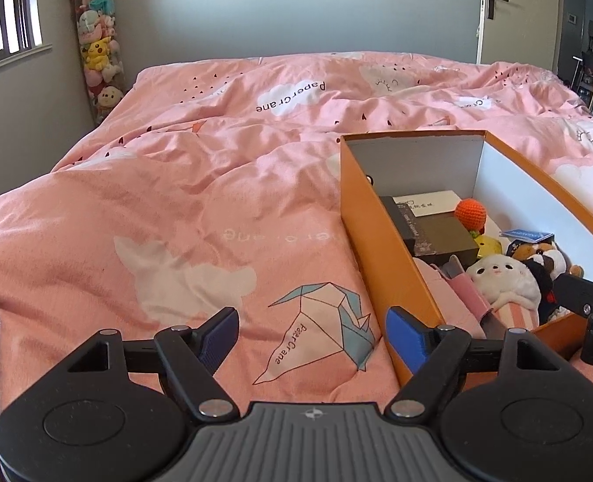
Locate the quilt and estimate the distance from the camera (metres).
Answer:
[158, 214], 0.363 metres

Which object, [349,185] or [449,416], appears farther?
[349,185]

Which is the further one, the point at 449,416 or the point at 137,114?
the point at 137,114

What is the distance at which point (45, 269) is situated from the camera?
0.649 feet

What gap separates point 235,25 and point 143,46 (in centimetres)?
61.0

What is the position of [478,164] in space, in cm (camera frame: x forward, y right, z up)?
(41.2, 26.3, 11.0)

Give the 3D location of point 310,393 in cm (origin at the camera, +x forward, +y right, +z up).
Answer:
(25.1, 1.1, -12.7)

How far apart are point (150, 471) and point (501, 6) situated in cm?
245.5

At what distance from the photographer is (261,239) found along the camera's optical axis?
369mm

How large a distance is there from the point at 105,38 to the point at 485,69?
6.604 ft

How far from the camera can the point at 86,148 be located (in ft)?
1.88

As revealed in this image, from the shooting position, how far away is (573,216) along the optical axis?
0.25 meters

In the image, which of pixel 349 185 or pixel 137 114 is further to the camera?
pixel 137 114

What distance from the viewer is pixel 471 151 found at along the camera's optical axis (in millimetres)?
399

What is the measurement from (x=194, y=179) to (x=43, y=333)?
330 millimetres

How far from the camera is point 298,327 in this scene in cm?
28.6

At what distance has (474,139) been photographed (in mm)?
388

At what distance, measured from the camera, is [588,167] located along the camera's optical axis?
1.068ft
